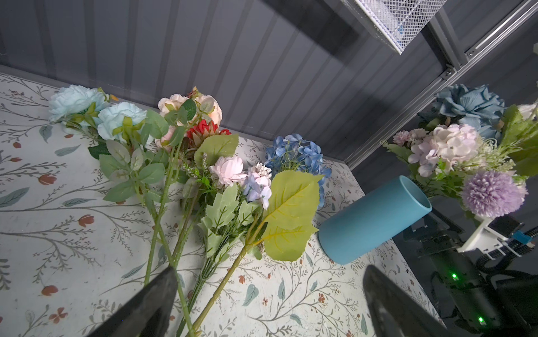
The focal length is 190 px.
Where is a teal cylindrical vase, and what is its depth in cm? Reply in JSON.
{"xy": [396, 204], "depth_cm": 32.6}
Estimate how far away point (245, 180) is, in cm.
31.0
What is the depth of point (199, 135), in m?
0.35
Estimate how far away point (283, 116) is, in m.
0.57
